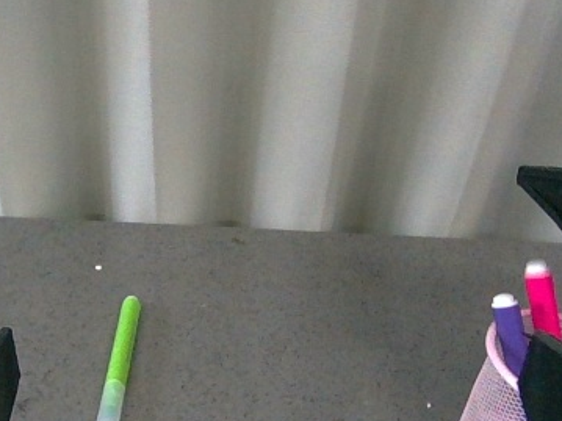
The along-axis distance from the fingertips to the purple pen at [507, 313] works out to 0.211 meters.
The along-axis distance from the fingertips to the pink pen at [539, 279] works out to 0.205 meters.
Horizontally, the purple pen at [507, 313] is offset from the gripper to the right.
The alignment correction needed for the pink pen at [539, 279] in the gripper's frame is 0.176 meters to the right and 0.129 meters down.
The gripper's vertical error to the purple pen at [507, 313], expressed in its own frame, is 0.157 meters down.
